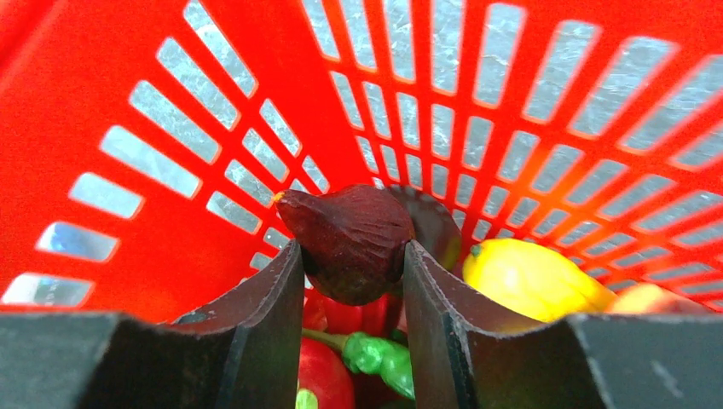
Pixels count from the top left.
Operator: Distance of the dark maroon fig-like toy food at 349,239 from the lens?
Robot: The camera is 128 millimetres from the dark maroon fig-like toy food at 349,239.
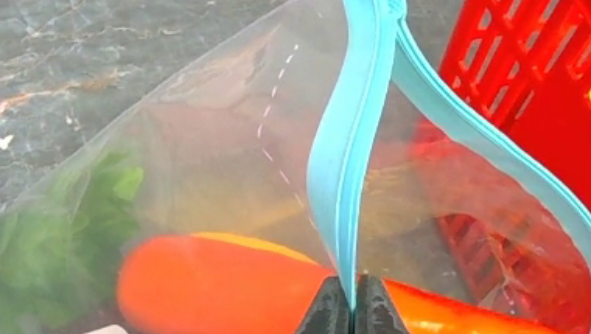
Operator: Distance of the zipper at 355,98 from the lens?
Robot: The camera is 142 millimetres from the zipper at 355,98.
